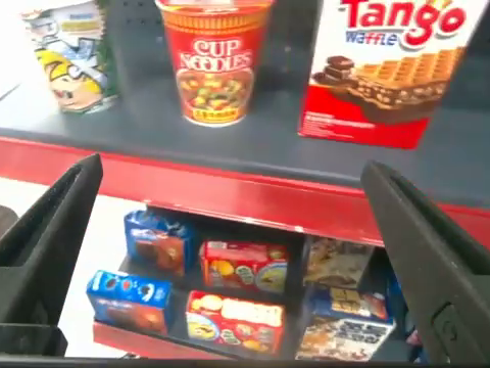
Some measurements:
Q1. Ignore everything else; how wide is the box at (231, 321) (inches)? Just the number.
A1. 2.8

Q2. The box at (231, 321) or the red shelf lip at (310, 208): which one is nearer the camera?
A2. red shelf lip

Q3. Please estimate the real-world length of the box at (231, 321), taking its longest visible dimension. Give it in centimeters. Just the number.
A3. 14.8

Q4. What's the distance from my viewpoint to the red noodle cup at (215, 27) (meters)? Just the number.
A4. 0.242

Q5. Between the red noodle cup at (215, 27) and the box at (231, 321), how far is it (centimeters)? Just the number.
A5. 42.3

